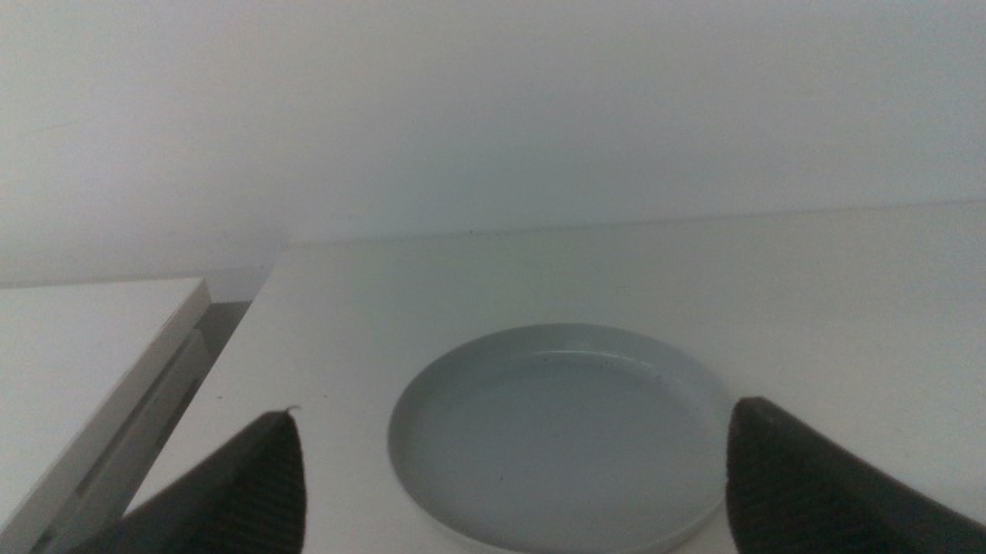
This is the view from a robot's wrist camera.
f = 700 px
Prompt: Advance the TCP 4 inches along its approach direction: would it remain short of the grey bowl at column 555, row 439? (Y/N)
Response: Y.

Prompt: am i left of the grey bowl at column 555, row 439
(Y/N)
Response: Y.

